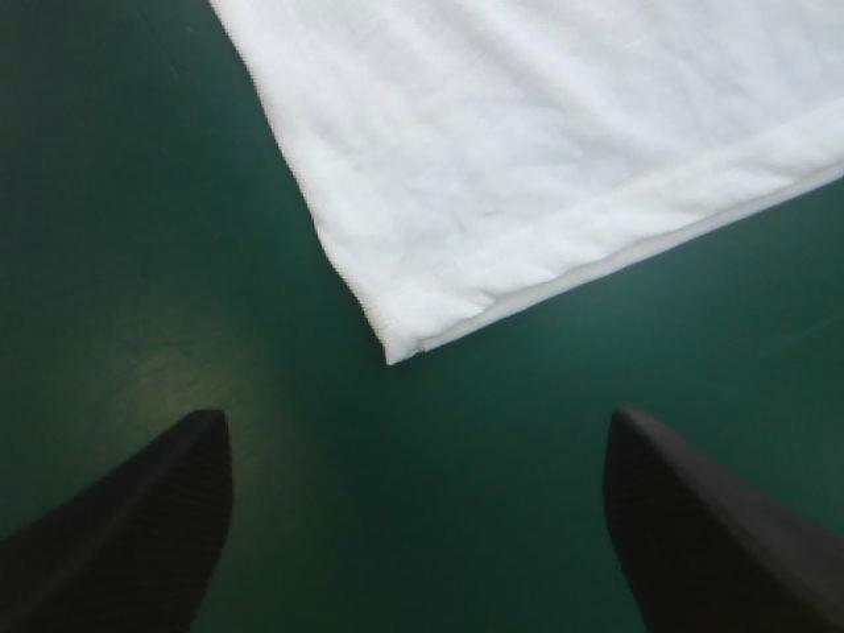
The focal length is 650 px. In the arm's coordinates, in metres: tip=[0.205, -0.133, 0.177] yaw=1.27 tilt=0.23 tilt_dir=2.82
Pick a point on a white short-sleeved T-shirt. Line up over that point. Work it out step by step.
White short-sleeved T-shirt: at (554, 147)
Where the gripper would land: (419, 345)
Gap right in the picture ~ 0.044 m
Gap up in the picture ~ 0.061 m
Picture right, in the arm's axes = (cos(yaw), sin(yaw)) = (cos(1.27), sin(1.27)) = (0.296, 0.955)
Picture up, in the arm's axes = (-sin(yaw), cos(yaw)) = (-0.955, 0.296)
Move = gap right * picture right + gap up * picture up = 0.044 * (0.296, 0.955) + 0.061 * (-0.955, 0.296) = (-0.045, 0.060) m
Target = tip + move = (0.205, -0.133) + (-0.045, 0.060) = (0.160, -0.073) m
Distance to move = sqrt((-0.045)**2 + 0.060**2) = 0.075 m
Lined up to begin with (within 0.02 m)? 0.075 >= 0.02, so no
